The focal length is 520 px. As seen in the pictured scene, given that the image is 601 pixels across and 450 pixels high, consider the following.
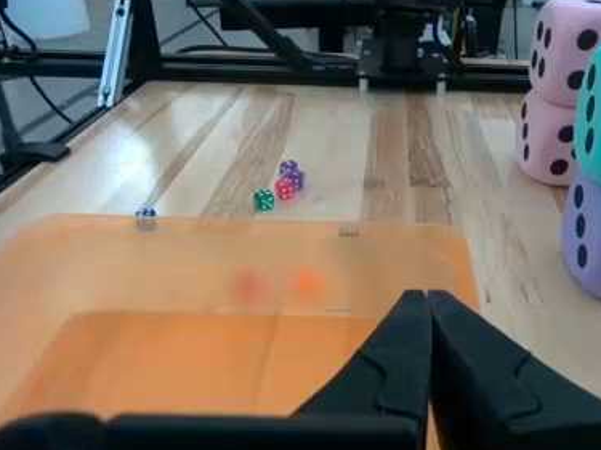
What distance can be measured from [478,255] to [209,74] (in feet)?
1.711

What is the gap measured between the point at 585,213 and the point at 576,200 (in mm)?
23

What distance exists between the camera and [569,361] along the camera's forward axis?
292 millimetres

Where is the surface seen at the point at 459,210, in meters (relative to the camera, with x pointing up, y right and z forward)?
(0.012, 0.139, 0.442)

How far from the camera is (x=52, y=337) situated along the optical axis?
1.123 ft

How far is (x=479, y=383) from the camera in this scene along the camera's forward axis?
0.064 m

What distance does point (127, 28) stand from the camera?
0.720 m

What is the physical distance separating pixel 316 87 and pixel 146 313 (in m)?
0.470

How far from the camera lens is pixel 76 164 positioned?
0.549 metres

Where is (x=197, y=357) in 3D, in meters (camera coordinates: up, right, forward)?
(-0.078, -0.058, 0.317)

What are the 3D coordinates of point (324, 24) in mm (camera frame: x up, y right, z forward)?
(388, 49, 1012)

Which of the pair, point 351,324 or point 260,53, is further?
point 260,53

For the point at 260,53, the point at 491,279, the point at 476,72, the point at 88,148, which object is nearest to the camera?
the point at 491,279

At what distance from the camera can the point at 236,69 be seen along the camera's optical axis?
2.485 feet

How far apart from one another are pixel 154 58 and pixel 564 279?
63.7 centimetres

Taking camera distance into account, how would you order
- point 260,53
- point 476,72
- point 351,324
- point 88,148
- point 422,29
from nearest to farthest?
1. point 351,324
2. point 88,148
3. point 422,29
4. point 476,72
5. point 260,53

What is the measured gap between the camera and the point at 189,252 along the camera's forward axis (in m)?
0.353

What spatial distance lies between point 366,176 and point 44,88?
0.529m

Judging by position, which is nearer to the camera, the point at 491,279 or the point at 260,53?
the point at 491,279

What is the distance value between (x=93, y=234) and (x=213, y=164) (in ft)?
0.694

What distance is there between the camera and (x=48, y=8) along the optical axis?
3.625 meters

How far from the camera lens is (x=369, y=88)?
0.728 metres

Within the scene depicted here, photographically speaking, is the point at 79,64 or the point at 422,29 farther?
the point at 79,64
